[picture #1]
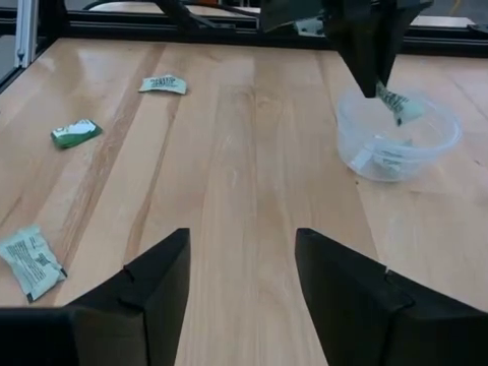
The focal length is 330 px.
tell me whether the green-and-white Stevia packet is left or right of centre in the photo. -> left
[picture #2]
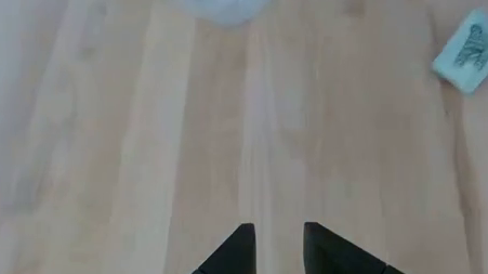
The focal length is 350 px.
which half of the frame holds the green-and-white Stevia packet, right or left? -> right
